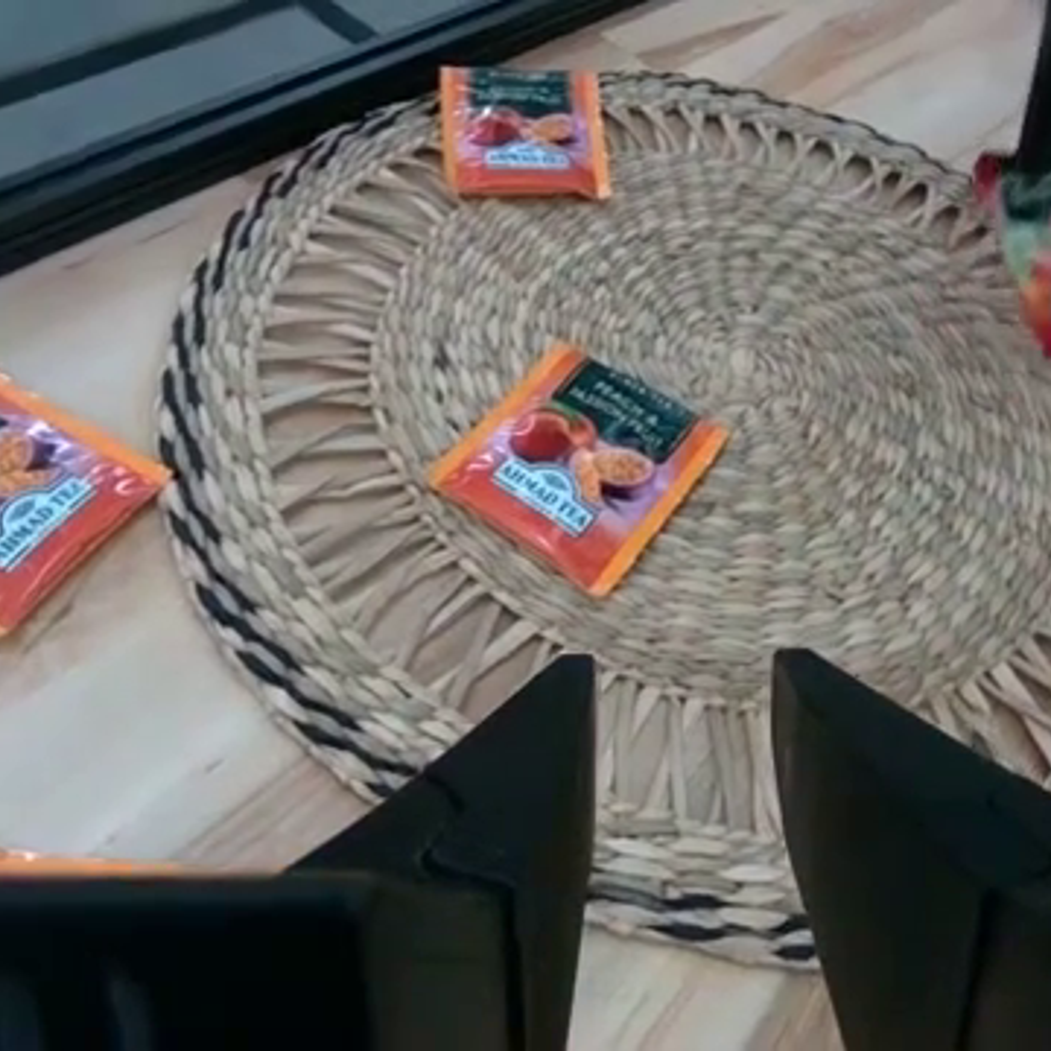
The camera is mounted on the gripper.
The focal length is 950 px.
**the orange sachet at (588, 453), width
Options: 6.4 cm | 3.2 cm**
6.4 cm

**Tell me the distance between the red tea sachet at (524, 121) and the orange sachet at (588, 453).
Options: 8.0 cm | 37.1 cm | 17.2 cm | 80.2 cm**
17.2 cm

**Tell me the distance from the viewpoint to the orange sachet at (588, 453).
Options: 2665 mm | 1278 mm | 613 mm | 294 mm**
294 mm

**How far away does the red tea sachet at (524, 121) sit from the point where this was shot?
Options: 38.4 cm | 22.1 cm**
38.4 cm

